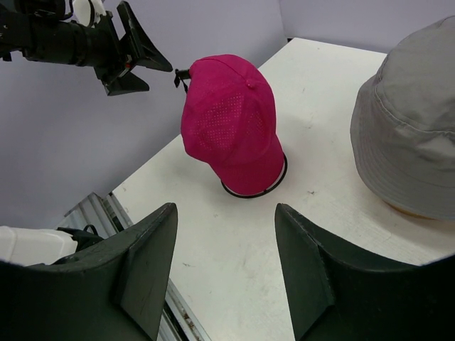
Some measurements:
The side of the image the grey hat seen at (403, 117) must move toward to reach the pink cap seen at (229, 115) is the left.
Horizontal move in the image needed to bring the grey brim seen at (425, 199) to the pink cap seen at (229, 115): left.
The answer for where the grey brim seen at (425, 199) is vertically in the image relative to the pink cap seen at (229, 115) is down.
